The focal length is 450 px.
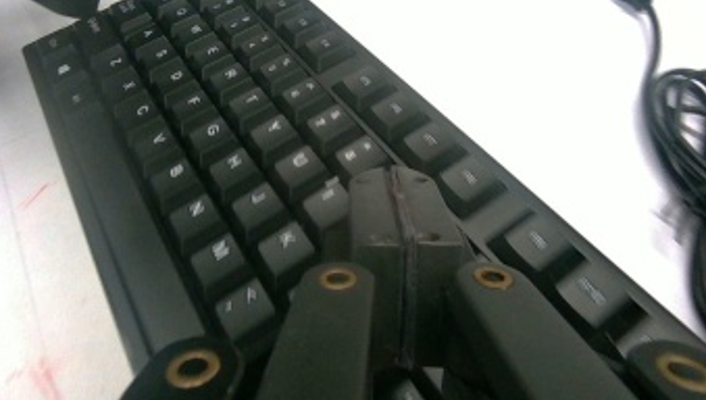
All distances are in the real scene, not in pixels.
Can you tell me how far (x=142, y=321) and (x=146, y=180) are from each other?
0.173 feet

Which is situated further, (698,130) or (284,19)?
(284,19)

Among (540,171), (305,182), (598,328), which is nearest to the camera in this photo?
(598,328)

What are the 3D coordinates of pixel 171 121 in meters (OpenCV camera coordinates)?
(-0.072, -0.031, 0.178)

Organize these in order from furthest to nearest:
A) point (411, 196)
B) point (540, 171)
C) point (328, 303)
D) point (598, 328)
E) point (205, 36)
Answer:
point (205, 36) > point (540, 171) > point (598, 328) > point (411, 196) > point (328, 303)

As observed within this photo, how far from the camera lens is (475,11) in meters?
0.224

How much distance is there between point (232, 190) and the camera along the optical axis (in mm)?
152

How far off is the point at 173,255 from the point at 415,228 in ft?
0.311

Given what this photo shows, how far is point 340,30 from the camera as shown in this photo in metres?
0.196

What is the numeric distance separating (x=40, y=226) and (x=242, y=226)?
92 mm

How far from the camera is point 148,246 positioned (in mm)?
145

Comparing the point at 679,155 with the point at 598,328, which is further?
the point at 679,155

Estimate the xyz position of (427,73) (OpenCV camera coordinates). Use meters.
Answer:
(0.034, -0.057, 0.203)

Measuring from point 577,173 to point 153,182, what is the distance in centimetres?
15.4

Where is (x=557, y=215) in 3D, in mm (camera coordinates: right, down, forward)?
(61, 5, 136)

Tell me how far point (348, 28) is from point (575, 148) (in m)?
0.121

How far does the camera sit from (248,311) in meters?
0.128

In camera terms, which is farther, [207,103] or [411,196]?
[207,103]

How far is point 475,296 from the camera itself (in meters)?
0.066

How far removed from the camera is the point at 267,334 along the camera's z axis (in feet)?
0.386

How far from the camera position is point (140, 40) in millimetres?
203

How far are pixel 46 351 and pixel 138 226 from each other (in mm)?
50

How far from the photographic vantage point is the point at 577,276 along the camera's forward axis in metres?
0.124
